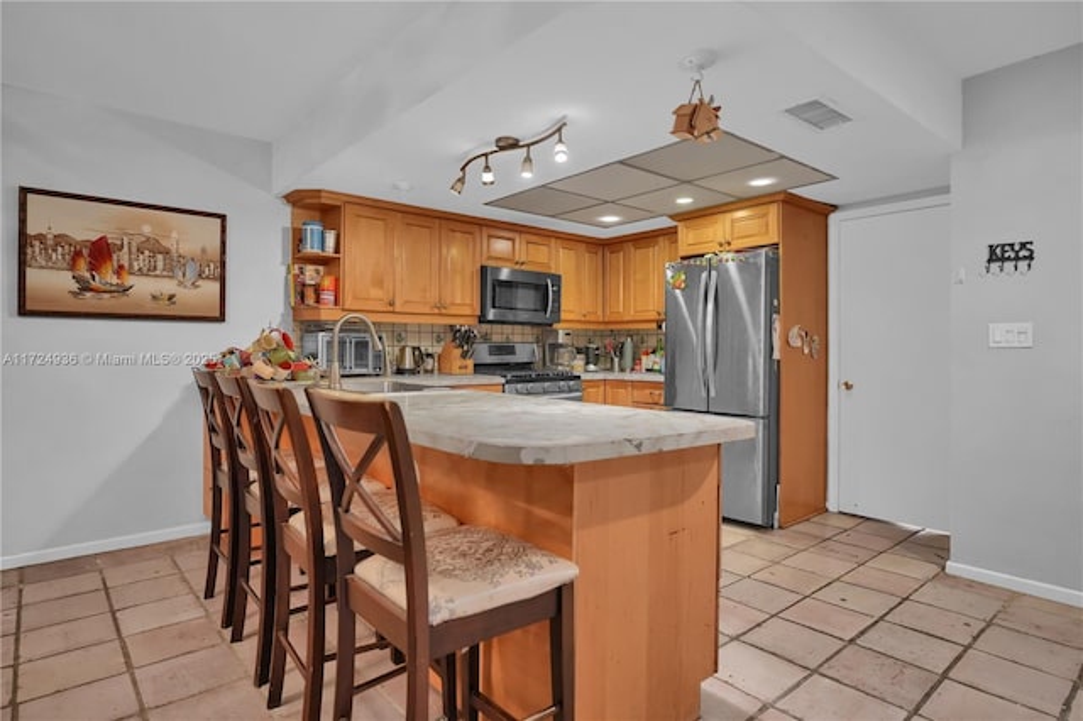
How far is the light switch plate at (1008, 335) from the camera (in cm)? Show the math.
Edges: (987, 335), (1033, 335)
True span ≈ 21.7 cm
Apparent span = 1033 − 987 = 46 px
Focal length ≈ 620 px
Depth = focal length × true span / apparent span = 620 × 21.7 / 46 = 292.5 cm
